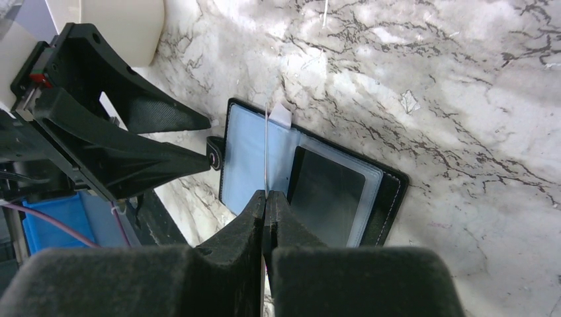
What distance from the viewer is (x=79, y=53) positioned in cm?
20.4

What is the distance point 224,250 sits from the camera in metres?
0.07

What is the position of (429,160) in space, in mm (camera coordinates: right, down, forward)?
(75, 0, 145)

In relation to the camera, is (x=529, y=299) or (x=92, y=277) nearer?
(x=92, y=277)

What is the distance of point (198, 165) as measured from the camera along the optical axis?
0.784 ft

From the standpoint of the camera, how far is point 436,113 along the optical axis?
14.0 cm

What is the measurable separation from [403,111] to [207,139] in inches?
6.88

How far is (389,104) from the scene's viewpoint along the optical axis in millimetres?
155

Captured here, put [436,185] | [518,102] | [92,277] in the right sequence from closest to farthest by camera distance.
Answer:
[92,277] < [518,102] < [436,185]

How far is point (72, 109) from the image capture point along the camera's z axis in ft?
0.56

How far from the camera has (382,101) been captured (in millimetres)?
157

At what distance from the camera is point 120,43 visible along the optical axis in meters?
0.29

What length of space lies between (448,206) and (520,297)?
1.88 inches

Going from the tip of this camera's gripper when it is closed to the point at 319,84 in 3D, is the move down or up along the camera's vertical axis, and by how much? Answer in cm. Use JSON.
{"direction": "up", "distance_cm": 6.7}

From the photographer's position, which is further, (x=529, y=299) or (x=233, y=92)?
(x=233, y=92)

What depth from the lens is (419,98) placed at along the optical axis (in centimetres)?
14.4

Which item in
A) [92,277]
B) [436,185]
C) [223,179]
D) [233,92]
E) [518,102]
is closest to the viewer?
[92,277]

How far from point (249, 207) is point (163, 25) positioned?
28.5 cm

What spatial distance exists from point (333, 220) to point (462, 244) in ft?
0.24

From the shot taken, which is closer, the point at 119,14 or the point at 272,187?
the point at 272,187

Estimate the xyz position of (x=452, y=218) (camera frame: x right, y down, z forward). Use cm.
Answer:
(8.5, 2.9, 14.2)

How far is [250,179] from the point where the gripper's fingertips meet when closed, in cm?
9.1

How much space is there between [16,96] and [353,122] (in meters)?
0.20

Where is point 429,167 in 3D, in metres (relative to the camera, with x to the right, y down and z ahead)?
(0.075, 0.004, 0.146)

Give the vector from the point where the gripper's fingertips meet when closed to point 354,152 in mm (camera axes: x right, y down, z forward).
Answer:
(51, -23, 25)

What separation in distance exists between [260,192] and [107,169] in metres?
0.14

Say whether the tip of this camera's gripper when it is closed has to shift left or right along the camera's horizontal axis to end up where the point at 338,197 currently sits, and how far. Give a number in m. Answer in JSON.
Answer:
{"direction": "right", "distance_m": 0.042}
